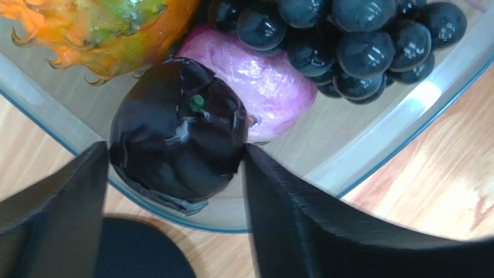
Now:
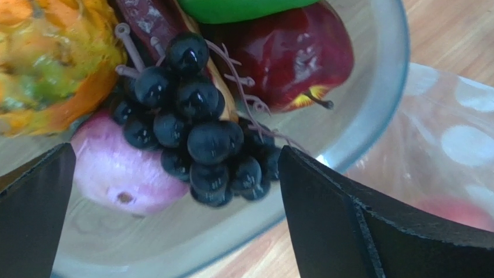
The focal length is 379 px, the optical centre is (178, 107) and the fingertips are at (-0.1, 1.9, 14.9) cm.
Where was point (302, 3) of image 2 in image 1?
out of view
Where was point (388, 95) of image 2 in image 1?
out of view
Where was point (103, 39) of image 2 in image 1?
out of view
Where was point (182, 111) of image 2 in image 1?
out of view
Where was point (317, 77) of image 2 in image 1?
out of view
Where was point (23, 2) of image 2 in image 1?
out of view
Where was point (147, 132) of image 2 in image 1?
[269, 21]
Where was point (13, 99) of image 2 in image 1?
[101, 28]
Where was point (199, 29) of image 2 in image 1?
out of view
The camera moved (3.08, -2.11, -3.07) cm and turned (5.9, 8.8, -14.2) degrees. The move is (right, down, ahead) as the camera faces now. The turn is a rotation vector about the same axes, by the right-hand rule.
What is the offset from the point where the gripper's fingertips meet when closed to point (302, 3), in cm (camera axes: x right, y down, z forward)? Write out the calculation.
Match in image 1: out of view, so can't triangulate
Depth ≈ 17.6 cm
Right of the camera = (x − centre x) × depth ÷ focal length = (302 − 178) × 17.6 ÷ 379 = 5.8 cm
Down from the camera = (y − centre y) × depth ÷ focal length = (3 − 107) × 17.6 ÷ 379 = -4.8 cm
Offset = (right, down, depth) − fingertips = (5.8, -4.8, 17.6) − (-0.1, 1.9, 14.9) = (5.9, -6.7, 2.7) cm
Is that point where the fingertips would close? no
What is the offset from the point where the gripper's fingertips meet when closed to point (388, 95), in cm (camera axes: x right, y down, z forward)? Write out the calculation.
Match in image 1: out of view, so can't triangulate
Depth ≈ 20.2 cm
Right of the camera = (x − centre x) × depth ÷ focal length = (388 − 178) × 20.2 ÷ 379 = 11.2 cm
Down from the camera = (y − centre y) × depth ÷ focal length = (95 − 107) × 20.2 ÷ 379 = -0.6 cm
Offset = (right, down, depth) − fingertips = (11.2, -0.6, 20.2) − (-0.1, 1.9, 14.9) = (11.3, -2.5, 5.3) cm
Is that point where the fingertips would close? no
